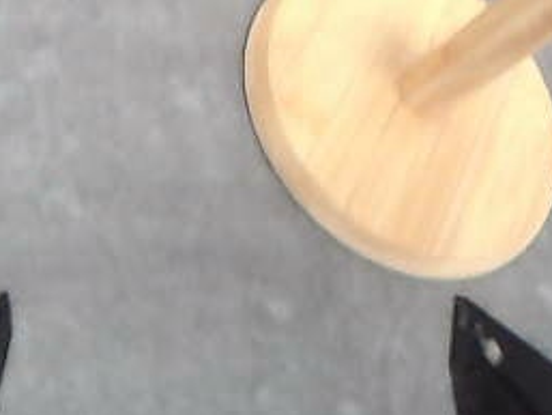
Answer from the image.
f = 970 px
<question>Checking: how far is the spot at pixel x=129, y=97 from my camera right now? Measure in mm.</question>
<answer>375 mm</answer>
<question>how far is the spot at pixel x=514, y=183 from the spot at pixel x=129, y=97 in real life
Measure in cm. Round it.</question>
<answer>17 cm</answer>
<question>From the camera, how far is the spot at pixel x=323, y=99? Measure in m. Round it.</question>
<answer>0.40 m</answer>
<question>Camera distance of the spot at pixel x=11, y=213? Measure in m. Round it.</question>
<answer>0.34 m</answer>
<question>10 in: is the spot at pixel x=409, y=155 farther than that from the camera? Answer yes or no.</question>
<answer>yes</answer>
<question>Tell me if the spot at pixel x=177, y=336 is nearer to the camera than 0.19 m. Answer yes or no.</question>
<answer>no</answer>
